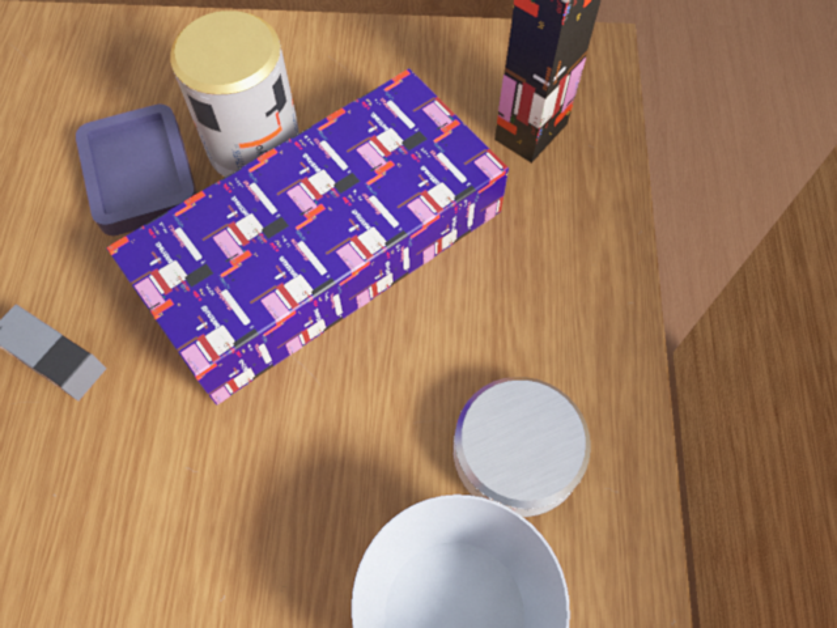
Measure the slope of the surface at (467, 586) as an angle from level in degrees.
0
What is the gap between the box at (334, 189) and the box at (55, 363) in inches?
1.8
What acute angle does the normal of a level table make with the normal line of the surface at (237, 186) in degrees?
0
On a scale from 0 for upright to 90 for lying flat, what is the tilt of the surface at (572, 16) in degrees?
0
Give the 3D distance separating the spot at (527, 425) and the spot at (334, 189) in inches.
8.2
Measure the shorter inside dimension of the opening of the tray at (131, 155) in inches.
2.3
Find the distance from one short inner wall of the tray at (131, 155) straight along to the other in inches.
3.2
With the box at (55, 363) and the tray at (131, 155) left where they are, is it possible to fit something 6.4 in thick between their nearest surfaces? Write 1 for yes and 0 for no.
0
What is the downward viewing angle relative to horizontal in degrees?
65
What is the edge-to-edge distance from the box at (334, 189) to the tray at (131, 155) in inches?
1.2
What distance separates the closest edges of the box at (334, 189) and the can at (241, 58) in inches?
0.6
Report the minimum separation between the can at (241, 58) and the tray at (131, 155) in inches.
0.6
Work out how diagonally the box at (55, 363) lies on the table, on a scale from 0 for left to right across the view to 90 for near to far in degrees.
32
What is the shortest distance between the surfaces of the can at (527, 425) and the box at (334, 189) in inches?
4.3
